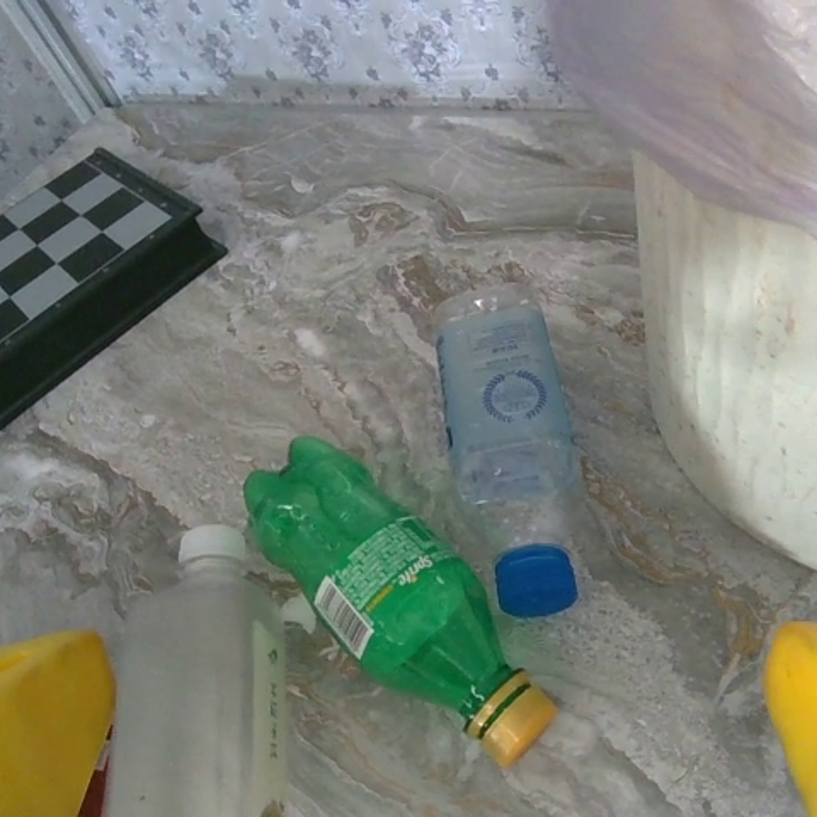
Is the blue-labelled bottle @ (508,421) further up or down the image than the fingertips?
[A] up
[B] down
A
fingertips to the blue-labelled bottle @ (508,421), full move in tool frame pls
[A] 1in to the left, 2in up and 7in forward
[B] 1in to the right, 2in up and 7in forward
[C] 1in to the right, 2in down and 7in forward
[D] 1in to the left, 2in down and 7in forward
C
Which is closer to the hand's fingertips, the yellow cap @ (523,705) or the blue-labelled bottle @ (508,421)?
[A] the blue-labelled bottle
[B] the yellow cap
B
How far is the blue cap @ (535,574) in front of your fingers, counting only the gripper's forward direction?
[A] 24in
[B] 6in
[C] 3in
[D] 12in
B
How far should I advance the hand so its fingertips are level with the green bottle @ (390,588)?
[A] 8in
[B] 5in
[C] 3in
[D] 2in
B
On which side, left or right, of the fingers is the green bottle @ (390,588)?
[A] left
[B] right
A
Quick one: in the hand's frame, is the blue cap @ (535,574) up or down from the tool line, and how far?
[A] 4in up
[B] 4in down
B
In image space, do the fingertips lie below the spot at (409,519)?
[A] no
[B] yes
B
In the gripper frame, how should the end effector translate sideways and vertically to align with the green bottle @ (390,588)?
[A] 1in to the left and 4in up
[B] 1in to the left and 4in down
B
